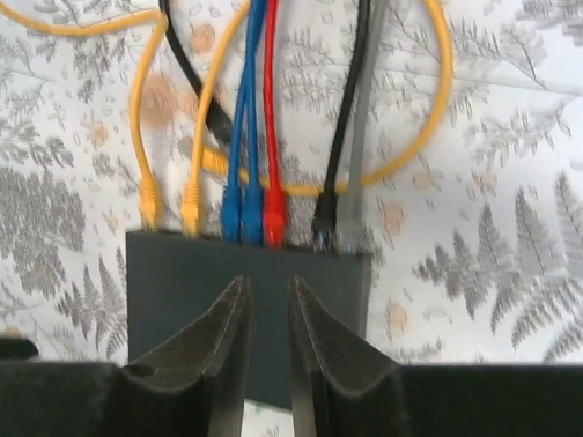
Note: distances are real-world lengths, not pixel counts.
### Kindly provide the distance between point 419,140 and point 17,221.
about 32.5cm

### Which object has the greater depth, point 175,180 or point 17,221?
point 17,221

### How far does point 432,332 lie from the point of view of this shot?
about 26.0cm

